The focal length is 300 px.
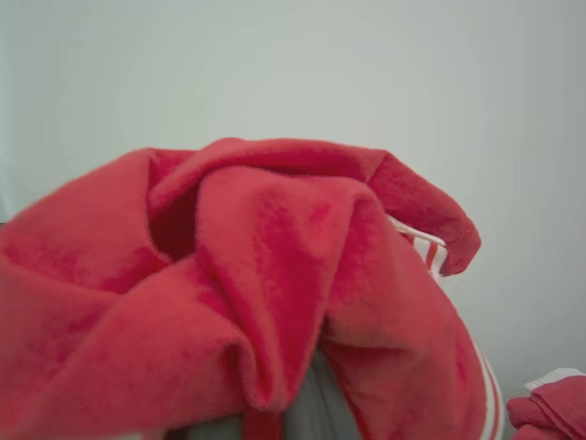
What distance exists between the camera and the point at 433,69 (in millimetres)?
584

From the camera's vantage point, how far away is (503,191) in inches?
23.58

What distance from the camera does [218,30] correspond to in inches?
24.92

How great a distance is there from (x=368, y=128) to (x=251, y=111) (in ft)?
0.80

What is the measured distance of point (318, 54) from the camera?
0.61 metres

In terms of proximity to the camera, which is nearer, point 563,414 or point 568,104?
point 563,414

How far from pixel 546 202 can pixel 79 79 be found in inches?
41.47

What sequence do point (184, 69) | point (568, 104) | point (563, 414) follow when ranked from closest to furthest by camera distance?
1. point (563, 414)
2. point (568, 104)
3. point (184, 69)

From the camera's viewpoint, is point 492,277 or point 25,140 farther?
point 25,140

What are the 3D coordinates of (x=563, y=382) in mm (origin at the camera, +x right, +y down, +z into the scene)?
(281, 168, 303)

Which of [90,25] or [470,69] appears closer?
[470,69]

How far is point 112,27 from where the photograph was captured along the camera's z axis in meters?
0.67

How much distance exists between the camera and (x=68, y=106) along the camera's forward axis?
0.72m

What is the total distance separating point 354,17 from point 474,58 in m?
0.23

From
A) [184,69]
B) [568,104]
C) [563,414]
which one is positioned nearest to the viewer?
[563,414]

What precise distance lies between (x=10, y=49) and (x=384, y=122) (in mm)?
949

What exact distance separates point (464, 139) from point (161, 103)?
640 mm

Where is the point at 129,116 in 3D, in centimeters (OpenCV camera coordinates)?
(-39.2, -24.7, 69.6)

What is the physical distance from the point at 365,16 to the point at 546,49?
319 mm

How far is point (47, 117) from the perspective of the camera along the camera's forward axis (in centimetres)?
73.1

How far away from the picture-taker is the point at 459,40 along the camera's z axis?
0.57 metres

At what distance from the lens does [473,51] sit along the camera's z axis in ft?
1.86

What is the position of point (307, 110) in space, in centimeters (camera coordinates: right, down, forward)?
(2.8, -22.3, 63.2)
